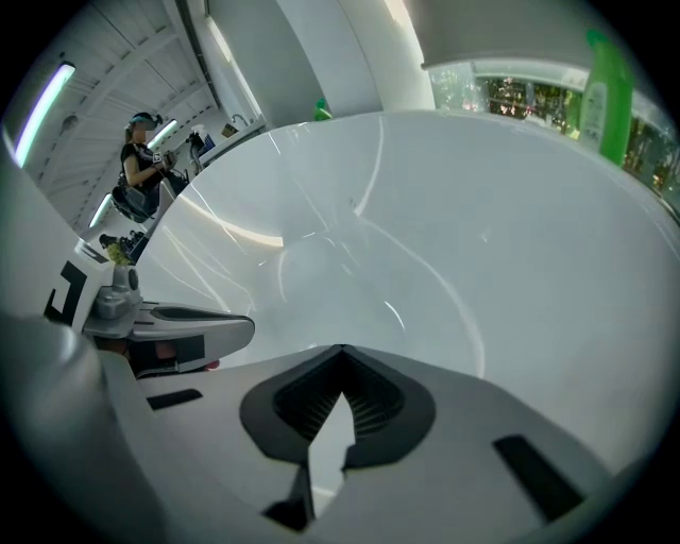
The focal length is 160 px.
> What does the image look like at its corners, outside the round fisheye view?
The corners are dark, almost black.
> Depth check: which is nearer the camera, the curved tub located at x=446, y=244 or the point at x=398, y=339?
curved tub located at x=446, y=244
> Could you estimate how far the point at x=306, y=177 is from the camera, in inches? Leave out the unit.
22
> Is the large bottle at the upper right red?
No, it is green.
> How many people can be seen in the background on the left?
One person can be seen there.
